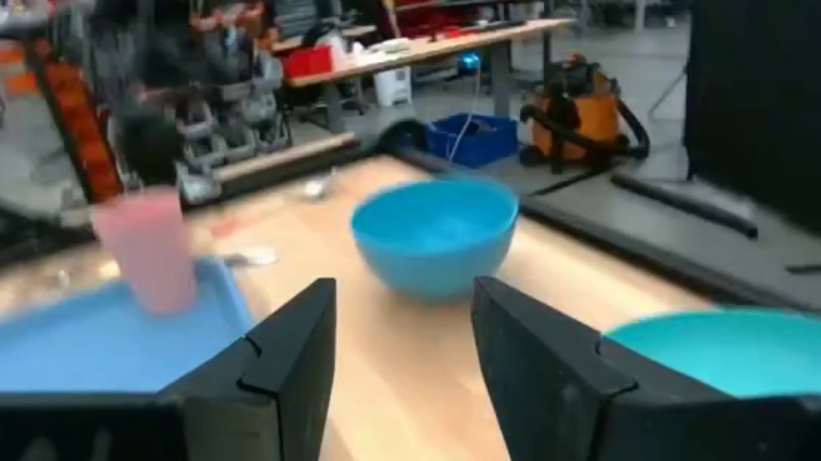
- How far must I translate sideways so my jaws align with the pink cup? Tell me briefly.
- Should be 22.1 centimetres to the left.
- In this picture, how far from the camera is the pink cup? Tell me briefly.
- 46.2 centimetres.
